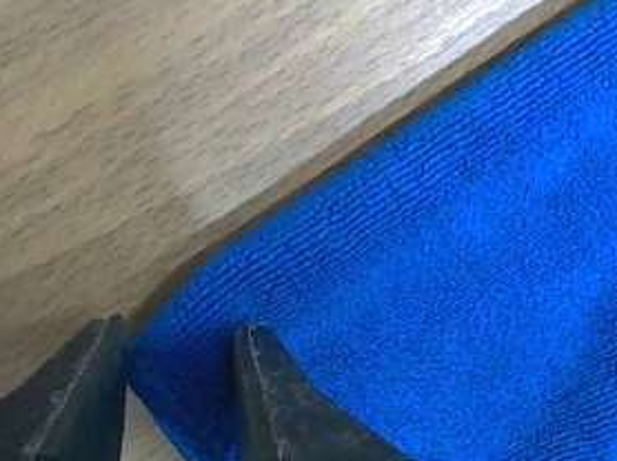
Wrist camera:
Check: point column 89, row 373 nearer than 7.8 inches to camera?
(A) Yes
(B) No
=> (A) Yes
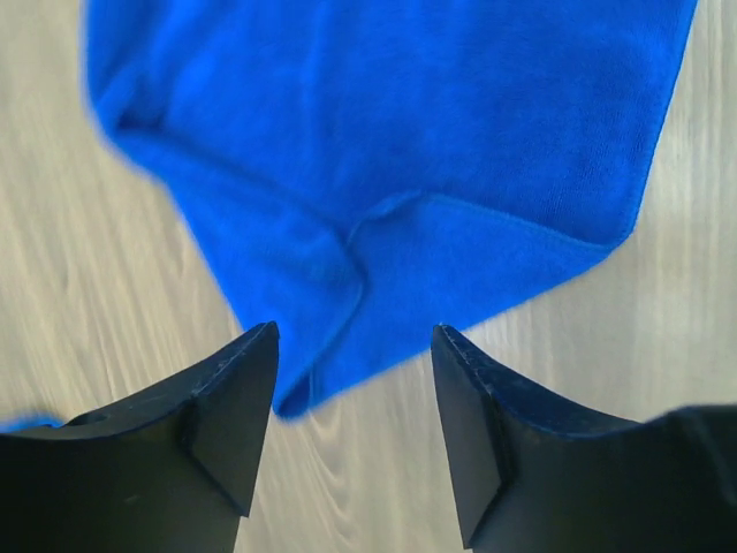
Check: point column 264, row 148 nearer than 16 inches to camera?
(A) Yes
(B) No
=> (A) Yes
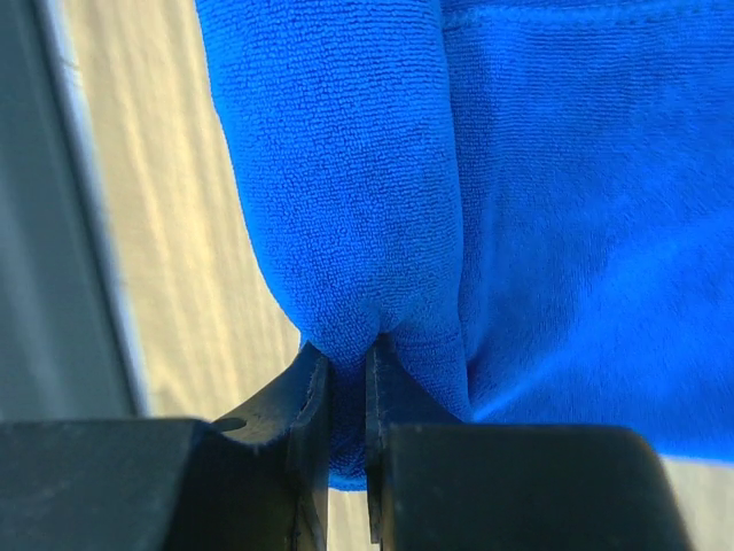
Check: point column 296, row 113 nearer than 9 inches to camera?
(A) No
(B) Yes
=> (B) Yes
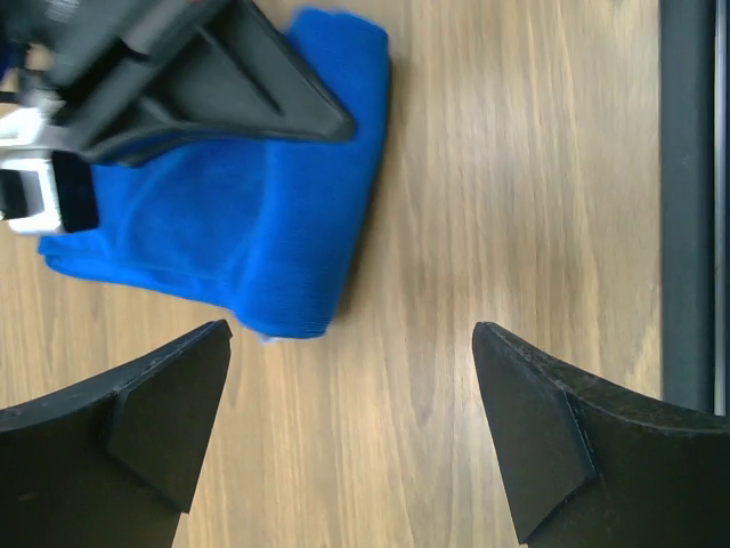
Check: point column 142, row 499 nearer than 6 inches to camera?
(A) Yes
(B) No
=> (A) Yes
